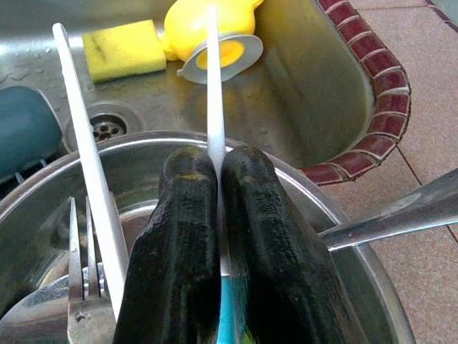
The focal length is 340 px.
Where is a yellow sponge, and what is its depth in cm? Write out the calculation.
Position in the image: (125, 50)
Opposite edges: (86, 58), (161, 43)
Size in the image = √((161 - 86)² + (58 - 43)²) = 76 px
True size ≈ 9.2 cm
Distance from the camera = focal length × true size / size in the image = 340 × 9.2 / 76 = 41.2 cm
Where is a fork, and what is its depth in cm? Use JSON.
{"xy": [91, 320], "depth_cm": 11.6}
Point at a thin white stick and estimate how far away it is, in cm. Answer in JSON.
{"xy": [99, 187], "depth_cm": 12.2}
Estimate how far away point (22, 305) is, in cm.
12.4
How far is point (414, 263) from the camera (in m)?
0.15
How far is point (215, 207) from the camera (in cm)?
7.6
